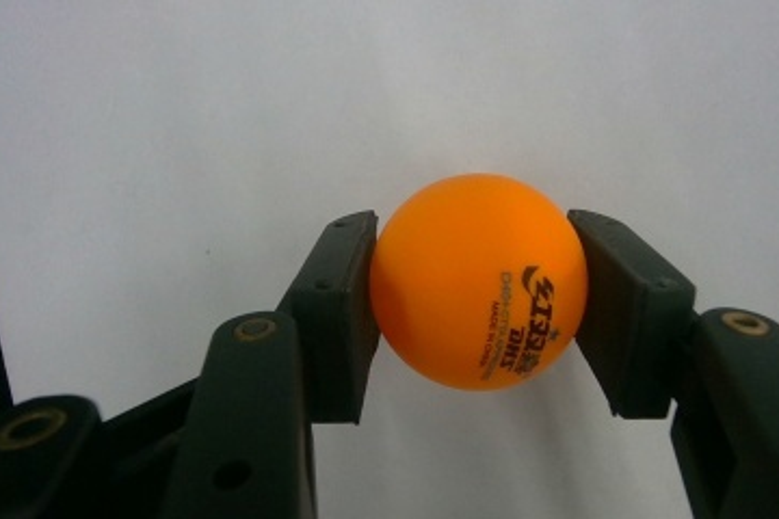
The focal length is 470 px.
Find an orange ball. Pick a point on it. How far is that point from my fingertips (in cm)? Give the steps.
Where the fingertips would meet: at (475, 286), depth ≈ 11.2 cm
Orange ball: at (479, 260), depth ≈ 8.4 cm
Ahead = object depth − fingertip depth = 8.4 − 11.2 = -2.8 cm
Right of the fingertips ≈ -0.2 cm
Down from the fingertips ≈ -0.6 cm
Straight-line distance = √(ahead² + right² + down²) = √((-2.8)² + (-0.2)² + (-0.6)²) = 2.9 cm
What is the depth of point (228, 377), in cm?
6.3
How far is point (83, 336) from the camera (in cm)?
13.7
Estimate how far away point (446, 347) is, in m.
0.086
